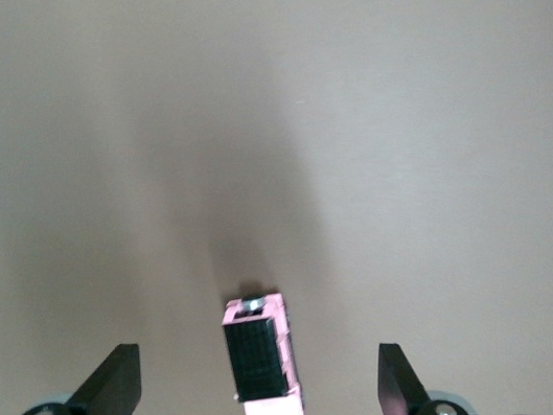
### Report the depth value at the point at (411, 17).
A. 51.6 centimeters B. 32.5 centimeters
B.

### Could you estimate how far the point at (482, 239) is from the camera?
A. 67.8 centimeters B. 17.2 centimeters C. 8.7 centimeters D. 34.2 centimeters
D.

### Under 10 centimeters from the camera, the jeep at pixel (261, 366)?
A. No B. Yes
A.

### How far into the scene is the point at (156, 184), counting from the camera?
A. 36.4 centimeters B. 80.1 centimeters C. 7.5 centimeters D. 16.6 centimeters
A.

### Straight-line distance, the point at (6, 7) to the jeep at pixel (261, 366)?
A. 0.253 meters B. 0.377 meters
B.

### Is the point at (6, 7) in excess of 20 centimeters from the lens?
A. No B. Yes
B.

